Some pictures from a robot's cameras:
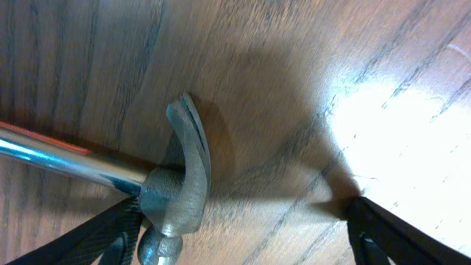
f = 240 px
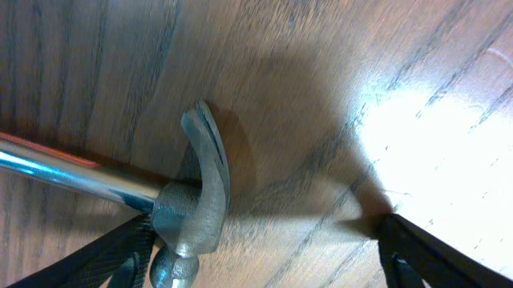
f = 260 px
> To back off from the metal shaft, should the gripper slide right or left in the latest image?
Right
